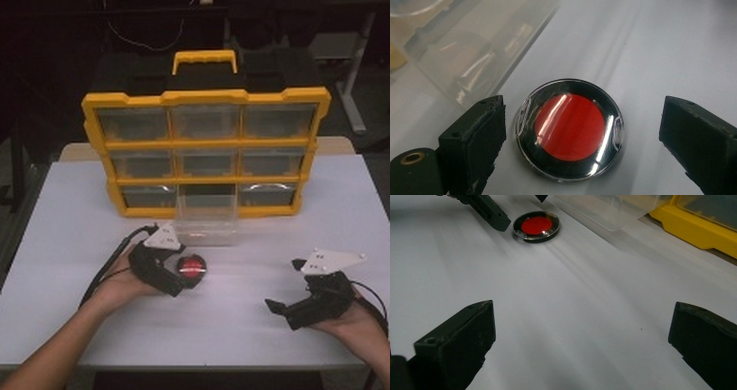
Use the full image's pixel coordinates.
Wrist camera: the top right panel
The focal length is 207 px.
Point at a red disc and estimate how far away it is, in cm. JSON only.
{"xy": [569, 127], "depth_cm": 12.1}
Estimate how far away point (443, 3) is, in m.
0.18
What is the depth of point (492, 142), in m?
0.08
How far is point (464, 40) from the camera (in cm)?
16.1
